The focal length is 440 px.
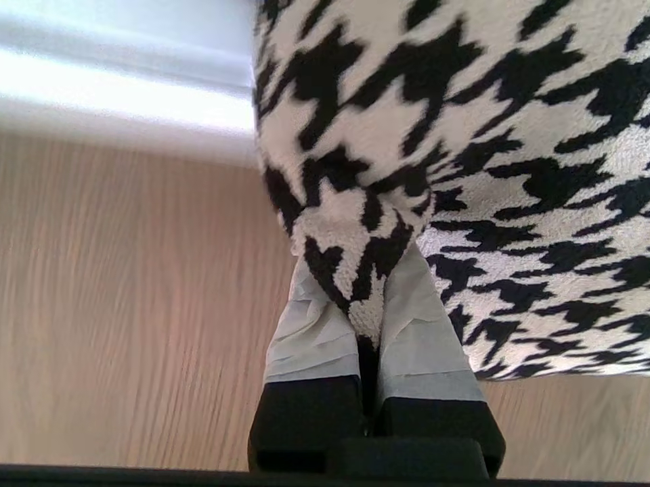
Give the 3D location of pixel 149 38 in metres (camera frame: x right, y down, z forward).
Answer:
(-0.083, -0.097, 0.208)

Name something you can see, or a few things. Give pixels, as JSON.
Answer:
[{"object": "cushion", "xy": [555, 170]}]

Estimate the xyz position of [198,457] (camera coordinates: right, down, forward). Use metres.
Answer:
(-0.096, 0.162, 0.330)

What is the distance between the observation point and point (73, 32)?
7.90 inches

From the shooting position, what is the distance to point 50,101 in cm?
22.4

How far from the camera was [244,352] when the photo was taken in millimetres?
315

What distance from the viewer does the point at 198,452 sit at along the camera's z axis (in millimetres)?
329

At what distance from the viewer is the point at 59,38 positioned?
200 millimetres

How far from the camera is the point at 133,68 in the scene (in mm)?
211

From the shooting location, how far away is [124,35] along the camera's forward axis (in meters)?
0.206

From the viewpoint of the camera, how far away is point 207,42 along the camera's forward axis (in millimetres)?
213
